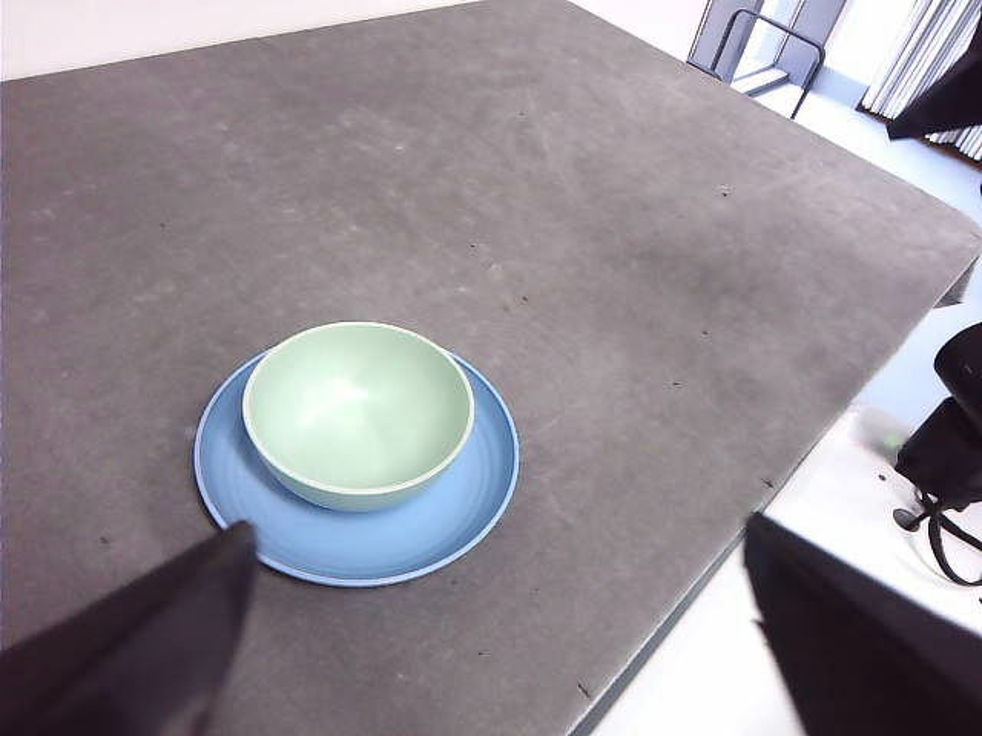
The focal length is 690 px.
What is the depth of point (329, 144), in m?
0.723
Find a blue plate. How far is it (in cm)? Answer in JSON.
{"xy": [312, 543], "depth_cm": 41.4}
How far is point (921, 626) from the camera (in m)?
0.083
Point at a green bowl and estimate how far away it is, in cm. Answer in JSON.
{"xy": [356, 407], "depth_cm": 48.3}
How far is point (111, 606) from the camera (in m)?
0.091
